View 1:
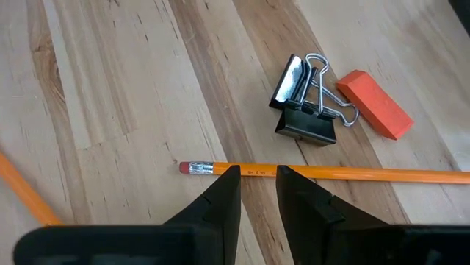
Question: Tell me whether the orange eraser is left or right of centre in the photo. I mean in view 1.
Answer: Right

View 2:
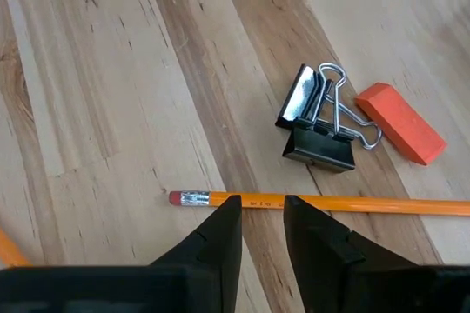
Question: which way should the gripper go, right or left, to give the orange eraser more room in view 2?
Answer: Left

